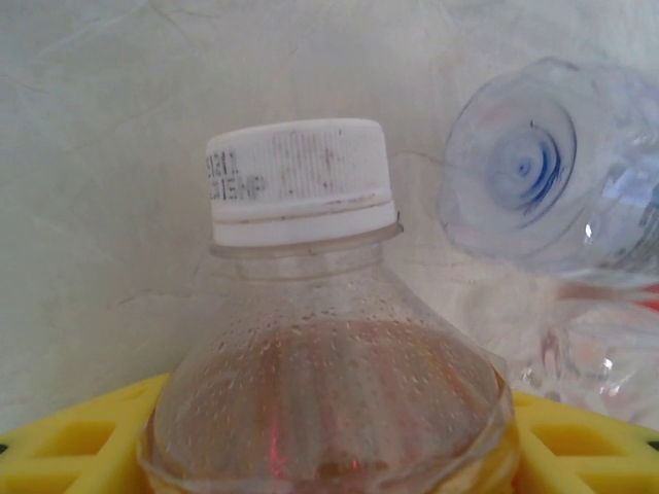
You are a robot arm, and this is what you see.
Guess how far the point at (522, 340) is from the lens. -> 146 mm
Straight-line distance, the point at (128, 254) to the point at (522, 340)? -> 133 mm
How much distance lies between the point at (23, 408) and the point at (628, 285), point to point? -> 144 mm
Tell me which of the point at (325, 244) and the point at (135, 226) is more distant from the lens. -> the point at (135, 226)
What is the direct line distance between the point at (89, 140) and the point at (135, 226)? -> 20 mm
